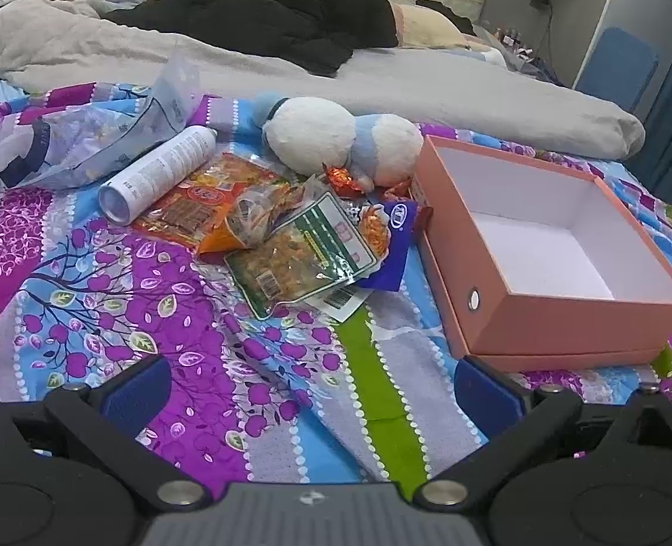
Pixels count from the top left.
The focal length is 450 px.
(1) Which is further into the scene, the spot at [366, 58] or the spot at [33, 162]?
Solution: the spot at [366, 58]
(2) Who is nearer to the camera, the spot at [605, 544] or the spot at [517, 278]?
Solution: the spot at [605, 544]
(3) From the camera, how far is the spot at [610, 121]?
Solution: approximately 1082 mm
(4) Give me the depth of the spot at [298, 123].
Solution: approximately 610 mm
